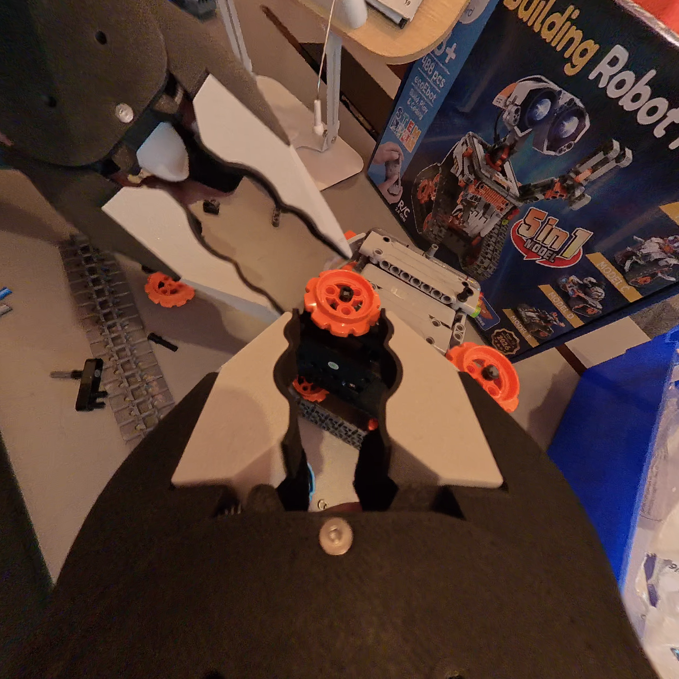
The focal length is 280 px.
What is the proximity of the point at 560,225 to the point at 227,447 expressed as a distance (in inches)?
11.72

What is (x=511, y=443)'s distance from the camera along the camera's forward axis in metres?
0.070

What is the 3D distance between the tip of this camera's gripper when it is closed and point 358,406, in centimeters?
6.9

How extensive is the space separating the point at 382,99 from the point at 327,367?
1.840ft

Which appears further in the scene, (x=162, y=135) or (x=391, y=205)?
(x=391, y=205)

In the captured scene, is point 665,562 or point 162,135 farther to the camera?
point 665,562

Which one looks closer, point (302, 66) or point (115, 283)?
point (115, 283)

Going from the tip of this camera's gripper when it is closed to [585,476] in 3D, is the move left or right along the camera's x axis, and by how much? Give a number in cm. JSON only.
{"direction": "right", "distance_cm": 19.8}

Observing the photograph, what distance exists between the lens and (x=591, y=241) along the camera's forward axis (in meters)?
0.226

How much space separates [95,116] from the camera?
112 mm

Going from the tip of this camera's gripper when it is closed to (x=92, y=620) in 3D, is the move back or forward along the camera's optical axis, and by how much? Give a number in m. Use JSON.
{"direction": "back", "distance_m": 0.112}

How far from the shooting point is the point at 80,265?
0.824 feet

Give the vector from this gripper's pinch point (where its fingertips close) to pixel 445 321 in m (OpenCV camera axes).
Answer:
(0.069, 0.003, 0.034)

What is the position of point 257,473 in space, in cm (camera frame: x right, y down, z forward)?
(-1.9, 3.1, 6.5)

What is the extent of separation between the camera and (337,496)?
0.231m

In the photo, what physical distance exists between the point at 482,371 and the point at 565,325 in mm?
184

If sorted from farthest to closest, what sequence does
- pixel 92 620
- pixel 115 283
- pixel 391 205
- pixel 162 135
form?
pixel 391 205 → pixel 115 283 → pixel 162 135 → pixel 92 620

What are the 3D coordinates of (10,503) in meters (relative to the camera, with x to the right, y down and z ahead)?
(-0.202, 0.100, 0.175)

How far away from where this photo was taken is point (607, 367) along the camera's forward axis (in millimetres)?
324

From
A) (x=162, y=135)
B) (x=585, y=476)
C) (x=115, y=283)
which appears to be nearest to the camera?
(x=162, y=135)

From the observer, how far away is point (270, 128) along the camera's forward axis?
134 millimetres

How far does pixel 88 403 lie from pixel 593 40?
433mm

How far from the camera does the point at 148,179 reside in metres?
0.157

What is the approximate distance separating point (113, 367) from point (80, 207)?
147 millimetres

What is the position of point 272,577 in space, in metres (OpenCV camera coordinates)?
(-0.011, 0.037, 0.045)

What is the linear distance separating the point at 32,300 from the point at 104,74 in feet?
0.695

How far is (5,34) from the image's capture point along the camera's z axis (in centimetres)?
9.9
